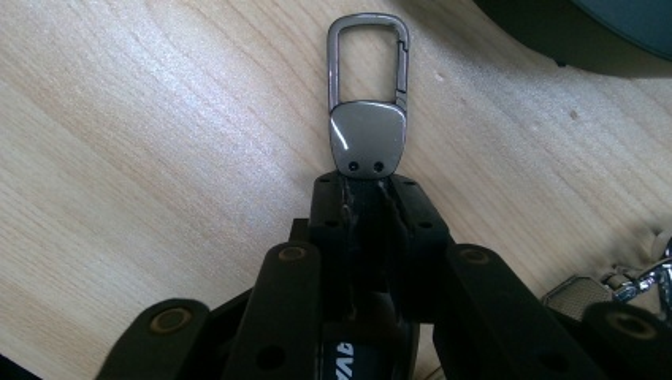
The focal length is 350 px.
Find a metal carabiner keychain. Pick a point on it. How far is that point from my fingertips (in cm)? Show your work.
Where the fingertips would meet: at (362, 209), depth ≈ 11.2 cm
Metal carabiner keychain: at (366, 122), depth ≈ 8.1 cm
Forward = object depth - fingertip depth = 8.1 - 11.2 = -3.1 cm
Right of the fingertips ≈ -0.1 cm
Down from the fingertips ≈ -2.2 cm
Straight-line distance = √(forward² + right² + down²) = √((-3.1)² + (-0.1)² + (-2.2)²) = 3.8 cm
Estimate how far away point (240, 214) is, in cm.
10.9
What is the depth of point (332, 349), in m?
0.086
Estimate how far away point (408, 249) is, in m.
0.071
